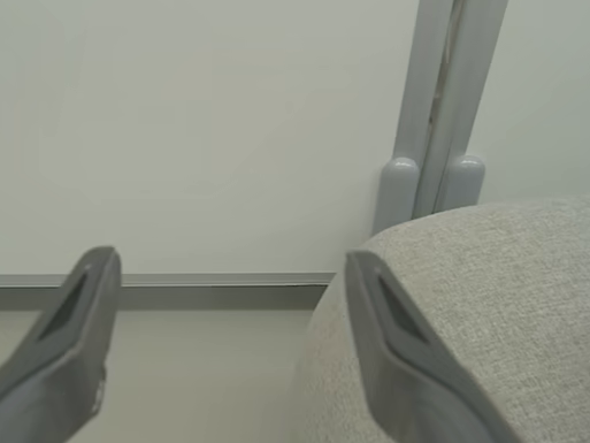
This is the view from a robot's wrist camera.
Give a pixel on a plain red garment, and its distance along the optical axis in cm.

plain red garment not visible

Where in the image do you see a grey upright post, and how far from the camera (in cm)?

(481, 35), 55.3 cm

